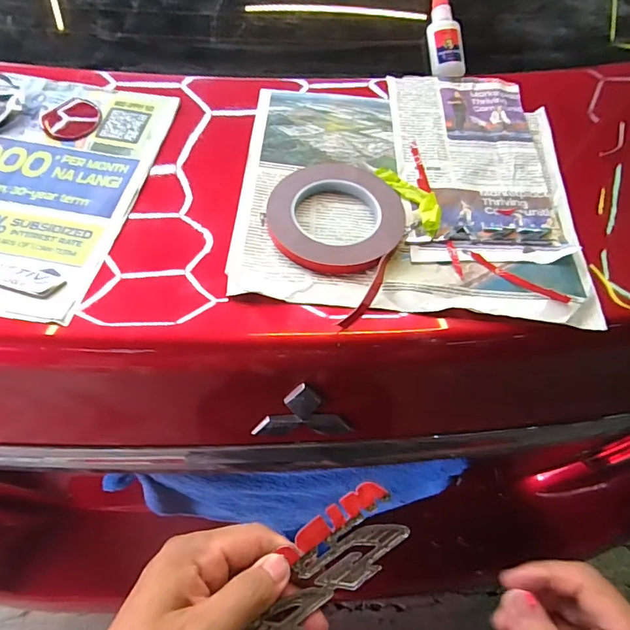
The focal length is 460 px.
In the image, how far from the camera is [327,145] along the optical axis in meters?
0.478

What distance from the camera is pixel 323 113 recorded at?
0.501 meters

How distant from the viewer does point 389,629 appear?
113.1 cm

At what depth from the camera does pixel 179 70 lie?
531 mm

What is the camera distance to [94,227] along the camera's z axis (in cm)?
40.7

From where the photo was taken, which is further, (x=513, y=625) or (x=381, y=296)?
(x=381, y=296)

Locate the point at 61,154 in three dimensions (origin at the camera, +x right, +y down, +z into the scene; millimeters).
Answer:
(-251, -159, 453)

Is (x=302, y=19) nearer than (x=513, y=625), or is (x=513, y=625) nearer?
(x=513, y=625)

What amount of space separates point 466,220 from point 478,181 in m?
0.061

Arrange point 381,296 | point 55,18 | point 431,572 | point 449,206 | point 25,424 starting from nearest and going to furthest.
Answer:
point 381,296 → point 449,206 → point 55,18 → point 431,572 → point 25,424

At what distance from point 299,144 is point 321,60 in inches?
6.01

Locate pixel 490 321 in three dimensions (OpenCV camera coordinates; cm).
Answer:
(14.4, 0.5, 37.4)

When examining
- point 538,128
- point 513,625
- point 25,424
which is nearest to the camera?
point 513,625

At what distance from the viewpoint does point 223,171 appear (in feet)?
1.467

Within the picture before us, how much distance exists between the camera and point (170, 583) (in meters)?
0.233

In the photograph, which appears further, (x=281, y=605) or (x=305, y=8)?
(x=305, y=8)

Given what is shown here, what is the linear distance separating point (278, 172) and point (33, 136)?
0.830ft

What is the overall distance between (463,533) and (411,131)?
2.091ft

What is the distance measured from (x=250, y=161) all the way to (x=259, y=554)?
351mm

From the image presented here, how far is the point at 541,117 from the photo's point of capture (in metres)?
0.512

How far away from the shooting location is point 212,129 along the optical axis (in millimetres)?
477

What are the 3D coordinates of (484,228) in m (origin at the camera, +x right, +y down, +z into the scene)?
(0.161, -0.082, 0.435)

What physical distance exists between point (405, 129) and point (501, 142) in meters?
0.105
